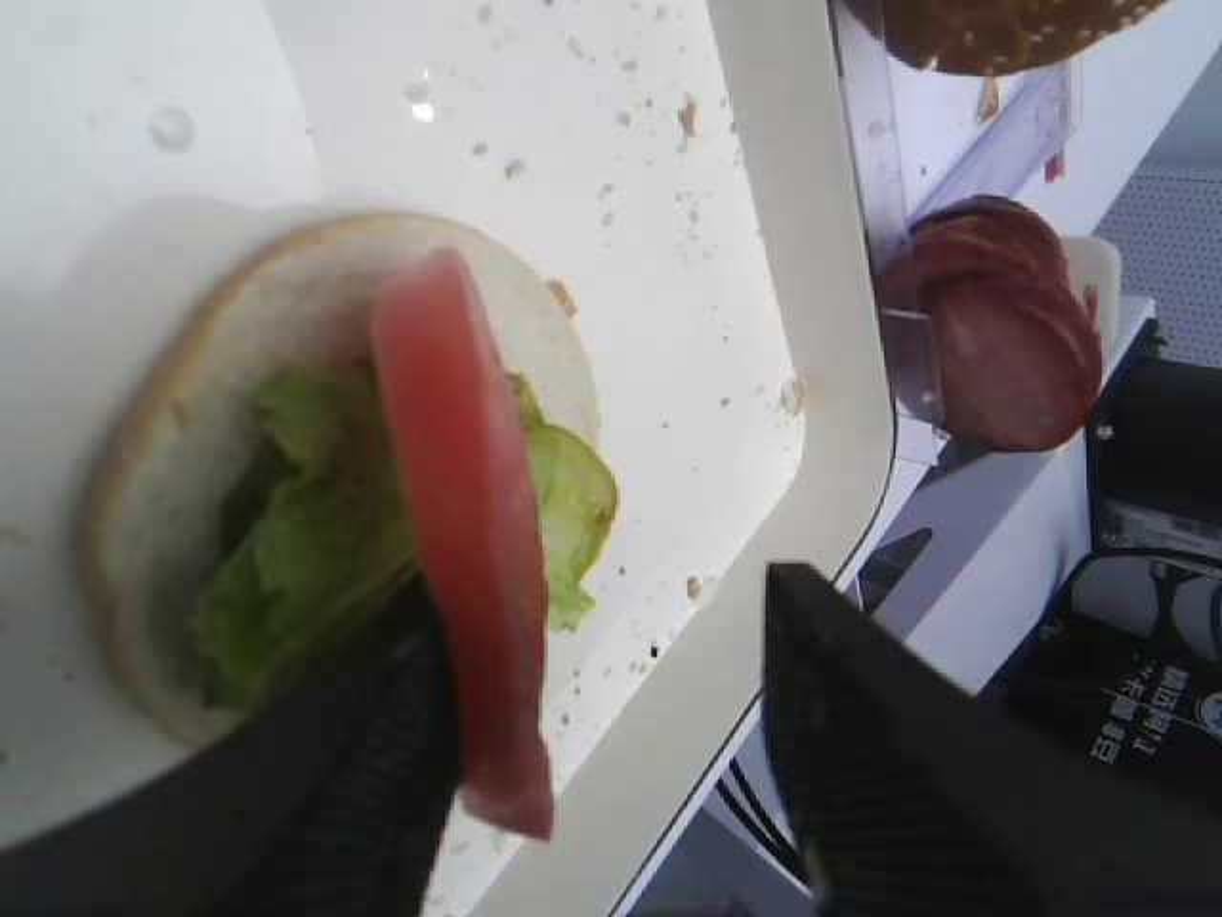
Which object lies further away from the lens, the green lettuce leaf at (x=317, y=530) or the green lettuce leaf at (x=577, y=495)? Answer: green lettuce leaf at (x=577, y=495)
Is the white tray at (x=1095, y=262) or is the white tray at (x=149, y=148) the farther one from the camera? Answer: white tray at (x=1095, y=262)
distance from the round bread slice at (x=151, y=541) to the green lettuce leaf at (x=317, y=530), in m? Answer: 0.023
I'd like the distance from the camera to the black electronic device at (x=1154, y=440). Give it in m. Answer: 0.412
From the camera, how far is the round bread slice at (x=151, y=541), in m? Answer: 0.124
